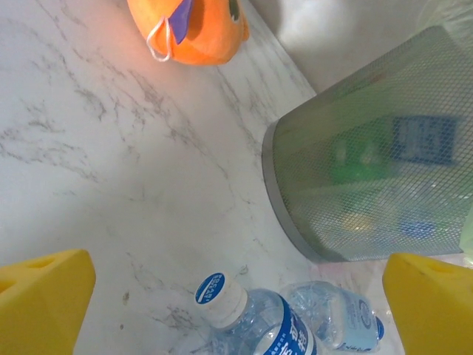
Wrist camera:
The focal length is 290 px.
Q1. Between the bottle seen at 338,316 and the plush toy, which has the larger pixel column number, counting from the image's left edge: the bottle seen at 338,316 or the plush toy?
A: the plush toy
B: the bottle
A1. B

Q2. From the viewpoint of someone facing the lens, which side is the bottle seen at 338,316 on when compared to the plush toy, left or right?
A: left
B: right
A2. A

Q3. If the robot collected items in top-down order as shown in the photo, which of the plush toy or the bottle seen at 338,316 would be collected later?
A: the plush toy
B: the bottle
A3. B

